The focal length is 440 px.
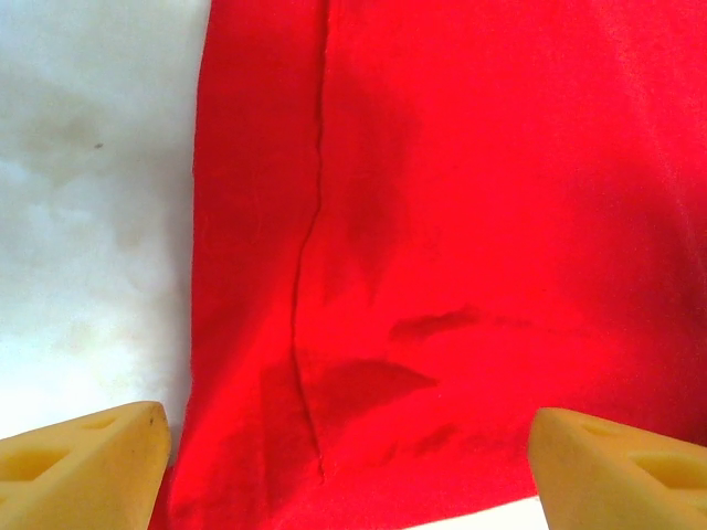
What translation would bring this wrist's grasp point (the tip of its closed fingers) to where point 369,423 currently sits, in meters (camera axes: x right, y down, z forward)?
(0.009, 0.029, 0.084)

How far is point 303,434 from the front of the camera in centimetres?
16.9

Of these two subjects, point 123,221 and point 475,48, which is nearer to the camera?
point 123,221

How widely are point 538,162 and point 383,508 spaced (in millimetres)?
176

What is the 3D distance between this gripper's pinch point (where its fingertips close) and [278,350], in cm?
7.6

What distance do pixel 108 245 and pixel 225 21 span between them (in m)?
0.086

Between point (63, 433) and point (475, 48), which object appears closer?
point (63, 433)

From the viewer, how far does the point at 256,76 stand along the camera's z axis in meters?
0.155

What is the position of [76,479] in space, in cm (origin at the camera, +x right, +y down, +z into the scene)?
(-4.1, 3.2, 6.5)

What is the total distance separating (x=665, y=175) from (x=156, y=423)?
283 mm

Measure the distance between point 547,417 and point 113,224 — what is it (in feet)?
0.447

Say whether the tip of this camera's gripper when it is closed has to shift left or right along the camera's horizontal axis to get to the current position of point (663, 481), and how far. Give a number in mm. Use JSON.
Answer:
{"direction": "right", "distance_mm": 52}

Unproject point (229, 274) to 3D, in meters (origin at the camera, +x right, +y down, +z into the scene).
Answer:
(-0.042, 0.002, 0.156)

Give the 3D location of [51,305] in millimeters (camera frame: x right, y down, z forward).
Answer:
(-93, 12, 136)

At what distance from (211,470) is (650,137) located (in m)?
0.274

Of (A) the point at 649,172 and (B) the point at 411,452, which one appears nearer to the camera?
(B) the point at 411,452

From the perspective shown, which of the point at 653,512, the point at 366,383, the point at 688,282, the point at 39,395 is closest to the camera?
the point at 653,512

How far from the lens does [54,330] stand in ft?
0.447

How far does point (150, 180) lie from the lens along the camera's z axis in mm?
145

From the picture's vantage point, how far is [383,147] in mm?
178

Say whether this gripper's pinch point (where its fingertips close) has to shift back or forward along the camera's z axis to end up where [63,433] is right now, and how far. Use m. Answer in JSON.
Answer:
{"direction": "back", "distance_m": 0.019}

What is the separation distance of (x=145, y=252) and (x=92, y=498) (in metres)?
0.092

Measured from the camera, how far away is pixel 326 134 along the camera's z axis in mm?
166

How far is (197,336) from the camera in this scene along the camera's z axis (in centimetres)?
15.2

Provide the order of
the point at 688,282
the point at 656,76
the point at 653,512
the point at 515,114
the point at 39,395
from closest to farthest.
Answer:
the point at 653,512
the point at 39,395
the point at 515,114
the point at 656,76
the point at 688,282

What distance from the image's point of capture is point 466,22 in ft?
0.613

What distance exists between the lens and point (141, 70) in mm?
142
